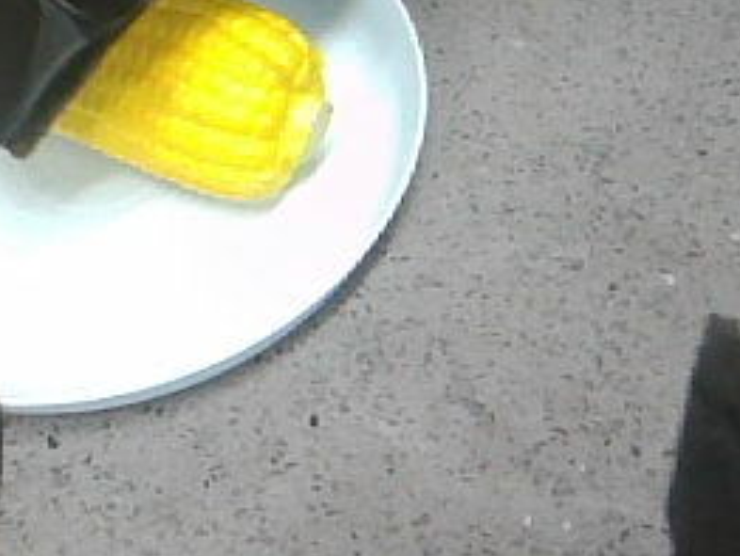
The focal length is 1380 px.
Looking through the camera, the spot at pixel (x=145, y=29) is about 337 millimetres away.
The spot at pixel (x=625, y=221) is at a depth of 359 millimetres.
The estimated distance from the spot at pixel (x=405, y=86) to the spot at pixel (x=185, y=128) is 66 millimetres.
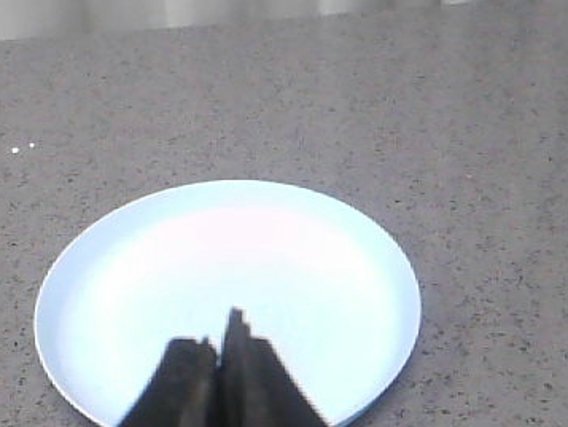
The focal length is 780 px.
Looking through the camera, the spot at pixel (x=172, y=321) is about 395 millimetres away.
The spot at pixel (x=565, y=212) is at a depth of 456 millimetres.
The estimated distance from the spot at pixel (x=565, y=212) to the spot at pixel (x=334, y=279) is 142 millimetres.
